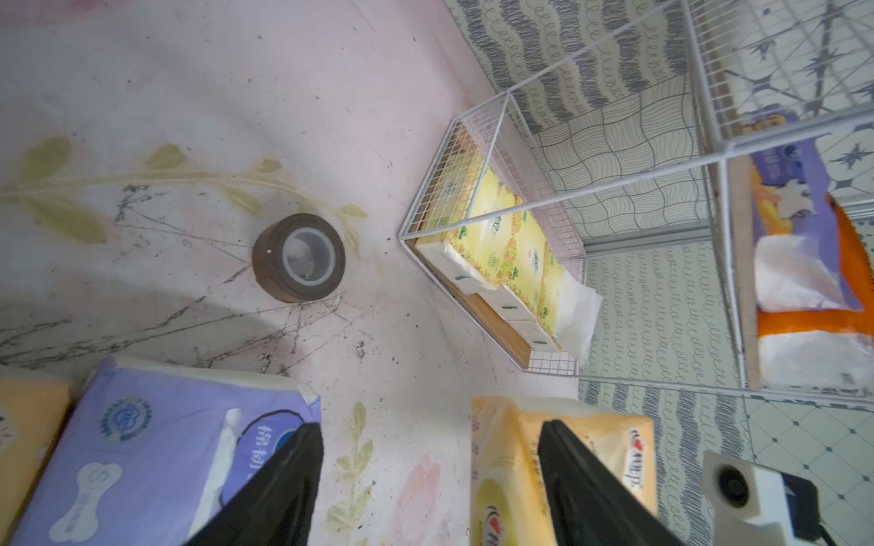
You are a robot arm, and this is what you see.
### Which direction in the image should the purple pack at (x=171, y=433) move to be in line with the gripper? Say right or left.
right

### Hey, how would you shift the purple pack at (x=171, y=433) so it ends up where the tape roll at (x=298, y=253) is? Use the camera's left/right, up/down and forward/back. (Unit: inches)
0.7 inches to the right, 2.9 inches up, 3.2 inches forward

